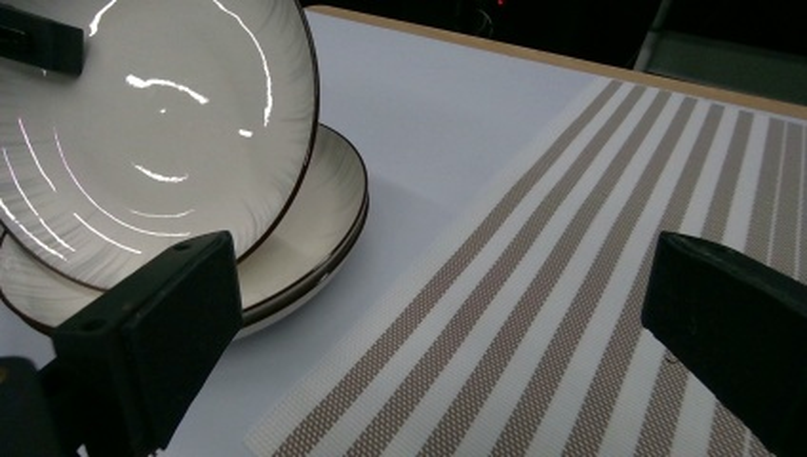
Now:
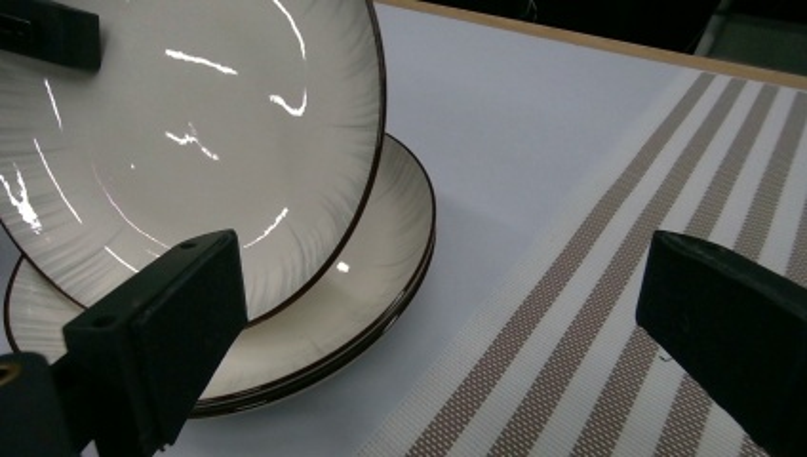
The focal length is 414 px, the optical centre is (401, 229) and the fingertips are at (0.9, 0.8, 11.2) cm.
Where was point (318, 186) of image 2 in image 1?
[267, 168]
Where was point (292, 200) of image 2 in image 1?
[246, 180]
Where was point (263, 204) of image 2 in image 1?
[222, 183]
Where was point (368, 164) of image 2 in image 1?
[305, 146]
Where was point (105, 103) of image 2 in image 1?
[86, 103]
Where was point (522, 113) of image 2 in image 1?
[455, 113]
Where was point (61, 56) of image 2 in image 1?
[49, 62]
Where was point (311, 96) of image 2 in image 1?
[266, 96]
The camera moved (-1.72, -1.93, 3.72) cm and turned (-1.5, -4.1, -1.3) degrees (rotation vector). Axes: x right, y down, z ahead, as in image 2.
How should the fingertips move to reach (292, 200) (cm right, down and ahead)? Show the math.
In image 1: (246, 180)
Lens distortion: small
Corrected for the turn = (246, 180) rotated by (1.5, 4.1, 1.3) degrees = (280, 167)
Shift in y = 167 - 200 = -33 px
Pixels from centre = 167 - 229 = -62 px
Depth = (focal length * move down - pixels from centre * move ahead) / shift = (414 * (-1.93) - (-62) * 3.72) / (-33) = (-799.02 - (-230.64)) / (-33) = -568.38 / (-33) = 17.2 cm
Right of the camera = (x - centre x) * depth / focal length = (292 - 401) * 17.2 / 414 = -4.5 cm
Down from the camera = (y - centre y) * depth / focal length = (200 - 229) * 17.2 / 414 = -1.2 cm
Offset = (right, down, depth) - fingertips = (-4.5, -1.2, 17.2) - (0.9, 0.8, 11.2) = (-5.4, -2.0, 6.0) cm
Between the fingers? no
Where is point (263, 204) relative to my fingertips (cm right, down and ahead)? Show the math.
In image 1: (222, 183)
Lens distortion: small
Corrected for the turn = (222, 183) rotated by (1.5, 4.1, 1.3) degrees = (257, 170)
Shift in y = 170 - 204 = -34 px
Pixels from centre = 170 - 229 = -59 px
Depth = (focal length * move down - pixels from centre * move ahead) / shift = (414 * (-1.93) - (-59) * 3.72) / (-34) = (-799.02 - (-219.48)) / (-34) = -579.54 / (-34) = 17.0 cm
Right of the camera = (x - centre x) * depth / focal length = (263 - 401) * 17.0 / 414 = -5.7 cm
Down from the camera = (y - centre y) * depth / focal length = (204 - 229) * 17.0 / 414 = -1.0 cm
Offset = (right, down, depth) - fingertips = (-5.7, -1.0, 17.0) - (0.9, 0.8, 11.2) = (-6.6, -1.8, 5.8) cm
Between the fingers? no
